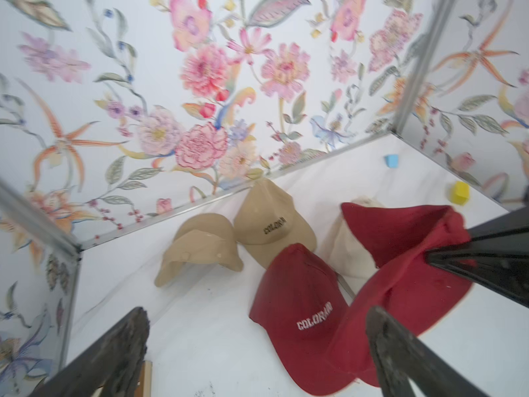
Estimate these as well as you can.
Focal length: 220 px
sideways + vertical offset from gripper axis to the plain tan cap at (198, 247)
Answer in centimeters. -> Left by 12.9 cm, down by 22.3 cm.
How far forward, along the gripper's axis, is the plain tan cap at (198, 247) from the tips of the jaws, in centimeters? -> 31.4 cm.
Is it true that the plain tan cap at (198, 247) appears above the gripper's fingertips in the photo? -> Yes.
